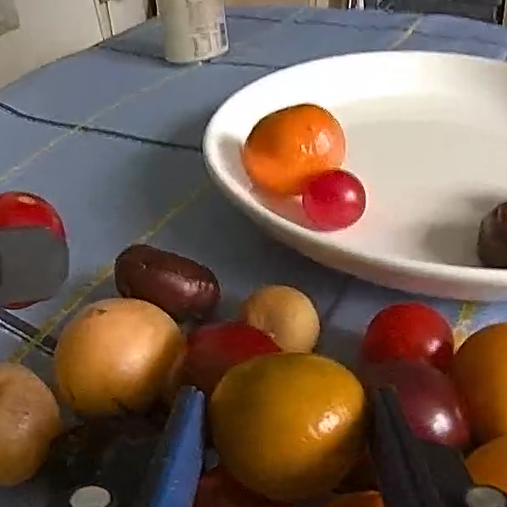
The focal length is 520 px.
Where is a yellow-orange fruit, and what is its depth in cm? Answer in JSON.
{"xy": [285, 441], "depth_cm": 10.5}
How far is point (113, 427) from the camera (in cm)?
14.6
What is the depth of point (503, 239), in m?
0.189
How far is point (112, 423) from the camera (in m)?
0.148
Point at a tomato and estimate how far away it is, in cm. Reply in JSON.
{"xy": [19, 212], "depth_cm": 12.7}
